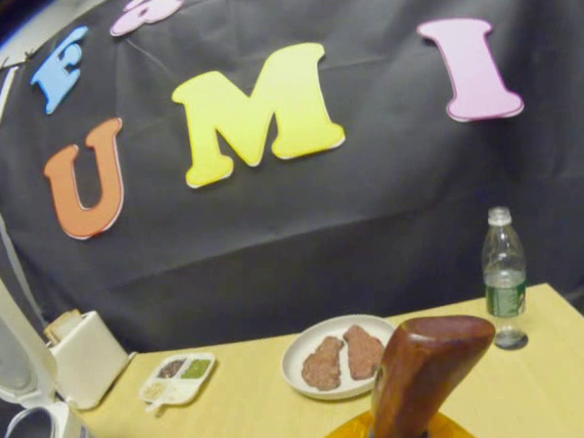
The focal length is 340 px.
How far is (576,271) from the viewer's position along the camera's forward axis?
56.0 cm

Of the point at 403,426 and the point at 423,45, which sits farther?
the point at 423,45

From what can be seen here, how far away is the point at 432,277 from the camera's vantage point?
24.99 inches

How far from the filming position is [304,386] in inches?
16.63

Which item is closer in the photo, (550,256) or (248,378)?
(248,378)

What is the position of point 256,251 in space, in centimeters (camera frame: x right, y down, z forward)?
(-7.7, 7.4, 69.4)

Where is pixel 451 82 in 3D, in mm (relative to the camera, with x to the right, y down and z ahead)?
(295, -341, 576)

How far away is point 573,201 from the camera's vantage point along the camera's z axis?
1.778ft

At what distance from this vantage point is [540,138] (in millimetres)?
545

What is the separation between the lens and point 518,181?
1.873 feet

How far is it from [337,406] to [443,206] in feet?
1.547

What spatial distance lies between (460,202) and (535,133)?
254mm

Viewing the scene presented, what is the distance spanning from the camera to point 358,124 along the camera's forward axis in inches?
24.89

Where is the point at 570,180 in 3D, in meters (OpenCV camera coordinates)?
(0.593, -0.137, 0.538)

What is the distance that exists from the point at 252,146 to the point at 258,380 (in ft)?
1.666

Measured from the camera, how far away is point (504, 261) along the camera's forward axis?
345mm

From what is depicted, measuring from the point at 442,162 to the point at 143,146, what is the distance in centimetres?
66.9

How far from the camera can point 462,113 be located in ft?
1.892

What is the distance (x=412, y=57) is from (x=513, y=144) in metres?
0.302

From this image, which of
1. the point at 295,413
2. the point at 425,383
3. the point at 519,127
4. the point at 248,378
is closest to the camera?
the point at 425,383

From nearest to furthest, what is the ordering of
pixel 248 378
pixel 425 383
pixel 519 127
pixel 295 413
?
pixel 425 383
pixel 295 413
pixel 248 378
pixel 519 127

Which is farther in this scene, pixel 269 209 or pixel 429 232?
pixel 269 209

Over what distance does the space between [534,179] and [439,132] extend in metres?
0.240
